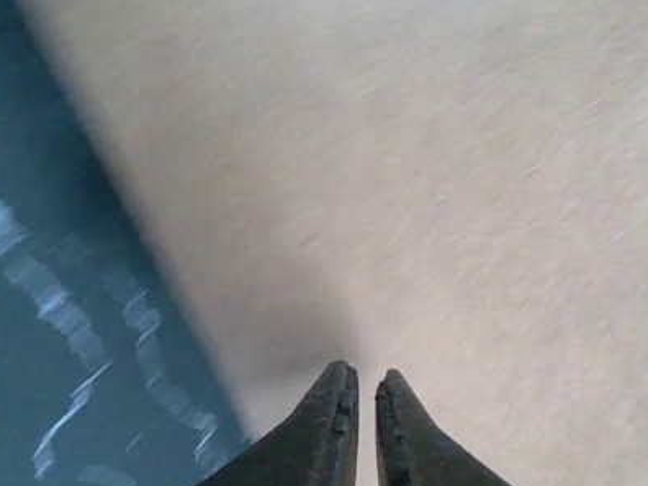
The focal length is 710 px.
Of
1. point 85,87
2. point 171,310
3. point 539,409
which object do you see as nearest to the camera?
point 85,87

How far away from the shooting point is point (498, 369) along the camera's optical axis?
0.583ft

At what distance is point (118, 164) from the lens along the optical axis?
0.121m

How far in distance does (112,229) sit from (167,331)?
0.086 feet

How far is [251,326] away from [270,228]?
2.4 cm

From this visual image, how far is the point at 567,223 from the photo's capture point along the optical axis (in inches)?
6.11

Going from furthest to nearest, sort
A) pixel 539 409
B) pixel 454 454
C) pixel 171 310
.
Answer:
pixel 539 409
pixel 171 310
pixel 454 454

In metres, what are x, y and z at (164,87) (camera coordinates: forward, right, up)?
(0.115, -0.025, 0.024)

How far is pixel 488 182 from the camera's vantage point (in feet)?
0.469

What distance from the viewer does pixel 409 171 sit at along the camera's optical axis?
0.447 feet

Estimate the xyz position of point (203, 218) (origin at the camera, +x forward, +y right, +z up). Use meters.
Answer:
(0.131, -0.021, 0.004)

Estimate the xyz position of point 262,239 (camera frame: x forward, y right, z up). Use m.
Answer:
(0.137, -0.011, 0.000)

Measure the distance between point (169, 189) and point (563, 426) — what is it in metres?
0.138

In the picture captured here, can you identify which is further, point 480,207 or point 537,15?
point 480,207

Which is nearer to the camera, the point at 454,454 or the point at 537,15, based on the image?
the point at 454,454

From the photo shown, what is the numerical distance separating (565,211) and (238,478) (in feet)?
0.327

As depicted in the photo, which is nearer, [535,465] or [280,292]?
[280,292]

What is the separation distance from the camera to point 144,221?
0.128m

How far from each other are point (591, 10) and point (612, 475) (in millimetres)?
164

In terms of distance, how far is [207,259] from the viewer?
0.446 ft

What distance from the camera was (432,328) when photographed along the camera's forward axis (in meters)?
0.163

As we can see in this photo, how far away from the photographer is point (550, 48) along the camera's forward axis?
129 millimetres

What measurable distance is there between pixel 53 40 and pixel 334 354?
86 mm
